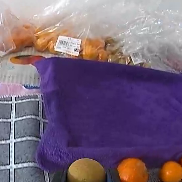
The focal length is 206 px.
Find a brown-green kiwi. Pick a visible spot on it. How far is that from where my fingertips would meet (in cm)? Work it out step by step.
Where the fingertips would meet: at (85, 175), depth ≈ 13.1 cm
Brown-green kiwi: at (86, 179), depth ≈ 10.5 cm
Forward = object depth − fingertip depth = 10.5 − 13.1 = -2.6 cm
Right of the fingertips ≈ 0.1 cm
Down from the fingertips ≈ -0.5 cm
Total distance = √(forward² + right² + down²) = √((-2.6)² + 0.1² + (-0.5)²) = 2.6 cm
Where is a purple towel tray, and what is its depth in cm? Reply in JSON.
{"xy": [132, 107], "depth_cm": 35.0}
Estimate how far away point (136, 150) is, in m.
0.240
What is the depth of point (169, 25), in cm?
39.1
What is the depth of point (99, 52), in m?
0.434
